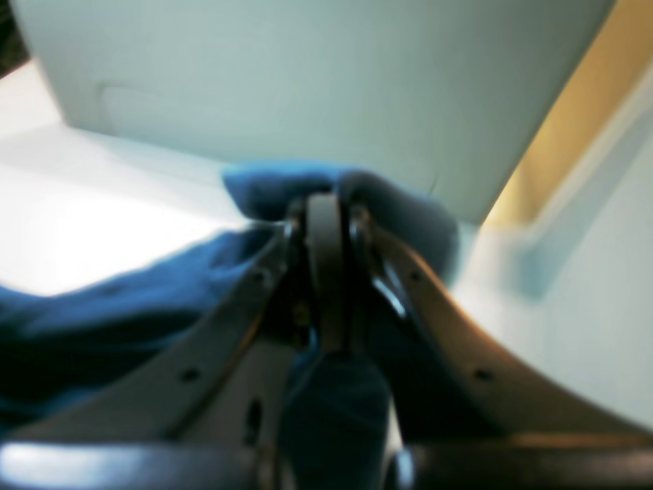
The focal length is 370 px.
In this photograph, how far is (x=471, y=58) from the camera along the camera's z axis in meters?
0.416

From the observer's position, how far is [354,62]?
1.498 feet

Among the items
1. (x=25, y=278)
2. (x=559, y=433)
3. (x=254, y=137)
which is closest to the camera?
(x=559, y=433)

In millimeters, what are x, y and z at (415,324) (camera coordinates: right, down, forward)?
(17, 15, 69)

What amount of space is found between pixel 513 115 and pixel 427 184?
0.147 metres

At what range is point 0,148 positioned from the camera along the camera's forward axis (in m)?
0.610

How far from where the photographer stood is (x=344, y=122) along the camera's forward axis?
51.7 cm

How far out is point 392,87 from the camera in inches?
18.28

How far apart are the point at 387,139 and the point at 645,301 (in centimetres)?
34.5

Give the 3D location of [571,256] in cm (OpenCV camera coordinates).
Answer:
(31.4, 1.5, 46.5)

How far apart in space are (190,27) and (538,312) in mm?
593

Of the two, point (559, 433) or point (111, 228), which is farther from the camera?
point (111, 228)

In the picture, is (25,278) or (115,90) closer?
(25,278)

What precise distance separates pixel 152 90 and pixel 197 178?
143mm

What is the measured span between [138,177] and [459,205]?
0.505 m

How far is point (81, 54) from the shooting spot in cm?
56.0

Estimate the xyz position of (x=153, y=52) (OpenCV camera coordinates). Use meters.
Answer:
(-0.240, -0.268, 0.526)

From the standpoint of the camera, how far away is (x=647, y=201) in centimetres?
36.8

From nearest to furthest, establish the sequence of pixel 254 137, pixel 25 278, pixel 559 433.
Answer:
1. pixel 559 433
2. pixel 25 278
3. pixel 254 137

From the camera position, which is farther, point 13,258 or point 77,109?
point 77,109

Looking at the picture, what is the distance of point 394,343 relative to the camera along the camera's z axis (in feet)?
0.263

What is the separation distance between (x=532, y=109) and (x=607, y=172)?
0.385 ft

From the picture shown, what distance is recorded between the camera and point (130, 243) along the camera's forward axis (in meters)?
0.514
